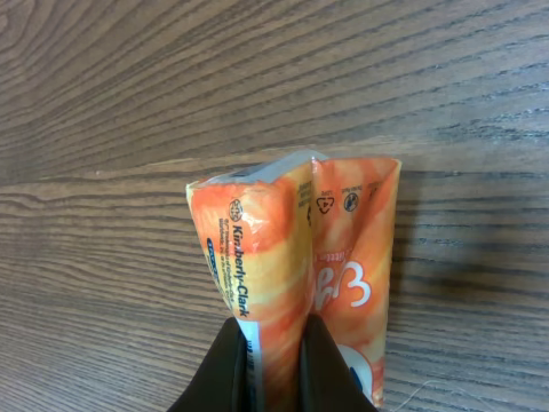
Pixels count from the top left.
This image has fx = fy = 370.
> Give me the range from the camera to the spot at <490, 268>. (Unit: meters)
0.12 m, roughly.
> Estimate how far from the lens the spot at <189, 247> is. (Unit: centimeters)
It's about 18 cm away.
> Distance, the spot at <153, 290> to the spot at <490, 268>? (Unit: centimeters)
That's roughly 15 cm.
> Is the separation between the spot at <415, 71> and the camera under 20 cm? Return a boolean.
True
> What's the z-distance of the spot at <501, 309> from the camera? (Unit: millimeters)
About 117 mm from the camera.
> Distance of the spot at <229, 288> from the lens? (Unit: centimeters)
Approximately 7 cm.
